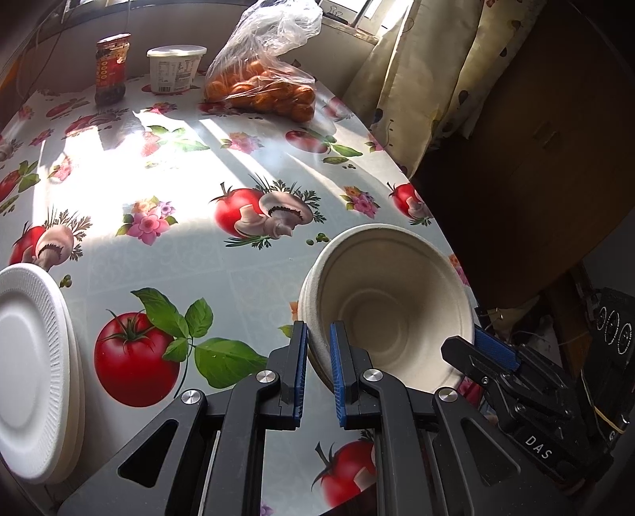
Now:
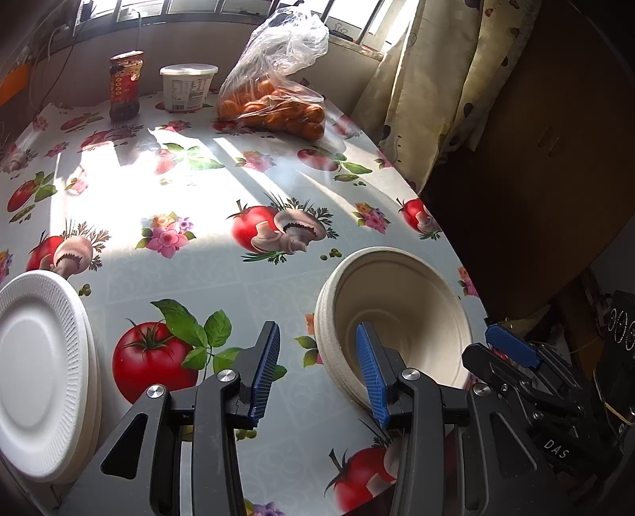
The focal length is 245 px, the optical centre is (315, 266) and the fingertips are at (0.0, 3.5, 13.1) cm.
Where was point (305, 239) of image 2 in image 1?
[291, 223]
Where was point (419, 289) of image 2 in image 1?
[417, 267]
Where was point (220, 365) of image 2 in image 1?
[201, 357]
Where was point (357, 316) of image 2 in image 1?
[349, 299]
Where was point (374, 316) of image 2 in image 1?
[369, 297]
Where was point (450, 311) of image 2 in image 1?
[450, 290]
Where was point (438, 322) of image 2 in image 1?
[438, 302]
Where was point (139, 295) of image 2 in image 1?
[120, 284]
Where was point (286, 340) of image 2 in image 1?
[271, 330]
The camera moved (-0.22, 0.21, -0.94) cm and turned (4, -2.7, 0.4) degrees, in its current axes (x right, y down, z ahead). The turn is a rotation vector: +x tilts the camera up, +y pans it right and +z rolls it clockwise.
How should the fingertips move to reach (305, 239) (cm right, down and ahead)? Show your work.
Match in image 1: (291, 223)
Lens distortion: small
Without the rotation = (291, 223) rotated by (-4, 2.7, -0.4) degrees = (303, 241)
Disparity in x = 303 - 305 = -2 px, too small to triangulate
Estimated depth ≈ 25.2 cm
Right of the camera = (x - centre x) · depth / focal length = (305 - 315) · 25.2 / 245 = -1.0 cm
Down from the camera = (y - centre y) · depth / focal length = (239 - 266) · 25.2 / 245 = -2.8 cm
Offset = (right, down, depth) - fingertips = (-1.0, -2.8, 25.2) - (0.0, 3.5, 13.1) = (-1.0, -6.3, 12.1) cm
Would closing now pinch that exact spot? no
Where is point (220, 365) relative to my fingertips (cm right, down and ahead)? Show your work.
Match in image 1: (201, 357)
Lens distortion: too large to triangulate
Estimated depth ≈ 15.4 cm
Right of the camera ≈ -6.8 cm
Down from the camera ≈ 7.0 cm
Offset = (right, down, depth) - fingertips = (-6.8, 7.0, 15.4) - (0.0, 3.5, 13.1) = (-6.8, 3.5, 2.3) cm
Would closing now pinch that exact spot? no
